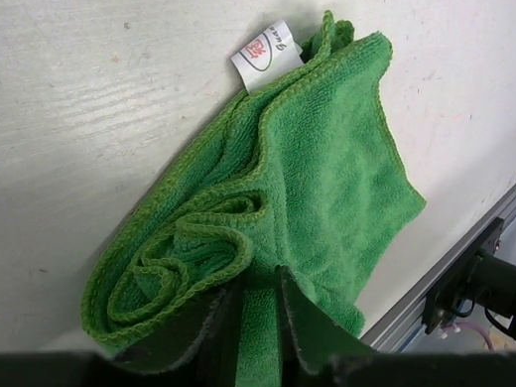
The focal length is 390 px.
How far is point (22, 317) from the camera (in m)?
0.120
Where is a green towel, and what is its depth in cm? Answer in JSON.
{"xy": [292, 182], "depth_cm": 16.3}
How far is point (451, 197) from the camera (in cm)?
37.6
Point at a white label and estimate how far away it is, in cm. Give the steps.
Pixel: (270, 56)
Opposite edges: (239, 71), (293, 41)
Apparent span = √((293 − 239)² + (71 − 41)²) = 62 px
Real span ≈ 2.4 cm
Depth = focal length × real span ÷ apparent span = 390 × 2.4 ÷ 62 = 15.1 cm
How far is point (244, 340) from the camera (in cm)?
14.7
